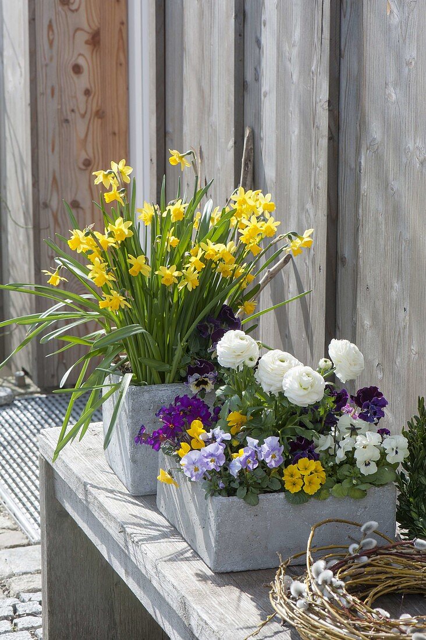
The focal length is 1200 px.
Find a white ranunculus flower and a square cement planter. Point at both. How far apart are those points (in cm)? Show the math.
White ranunculus flower: pixel (274, 370), depth ~ 158.0 cm
Square cement planter: pixel (265, 522), depth ~ 155.5 cm
Gap in the image plane ~ 19.7 cm
Depth gap = 158.0 - 155.5 = 2.5 cm
Distance = sqrt(gap in the image plane**2 + depth gap**2) = sqrt(19.7**2 + 2.5**2) = 19.9 cm
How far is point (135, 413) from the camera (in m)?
1.807
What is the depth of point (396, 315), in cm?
209.3
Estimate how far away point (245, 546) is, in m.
1.556
